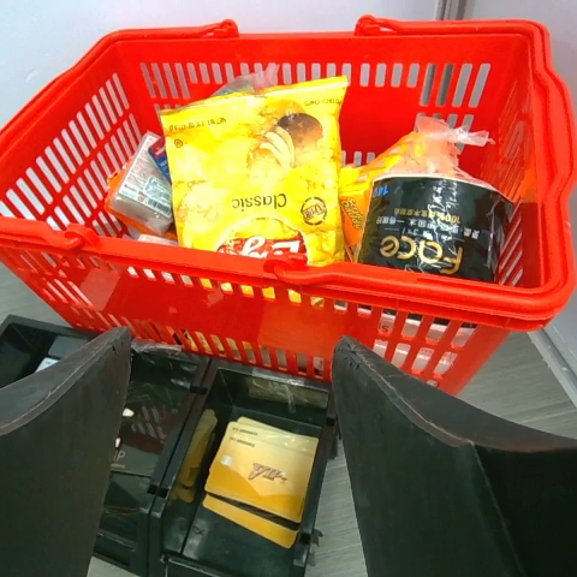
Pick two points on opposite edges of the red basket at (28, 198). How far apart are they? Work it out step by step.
Physical size ≈ 33.3 cm
Opposite edges: (252, 363), (261, 35)
Size in the image = √((261 - 252)² + (363 - 35)²) = 328 px
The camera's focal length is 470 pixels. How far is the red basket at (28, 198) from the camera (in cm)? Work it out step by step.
Distance from the camera = focal length × physical size / size in the image = 470 × 33.3 / 328 = 47.7 cm
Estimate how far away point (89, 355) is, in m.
0.118
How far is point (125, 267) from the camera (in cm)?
35.0
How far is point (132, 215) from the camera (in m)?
0.521
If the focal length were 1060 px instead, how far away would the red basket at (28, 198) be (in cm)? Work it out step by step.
Distance from the camera = focal length × physical size / size in the image = 1060 × 33.3 / 328 = 107.6 cm
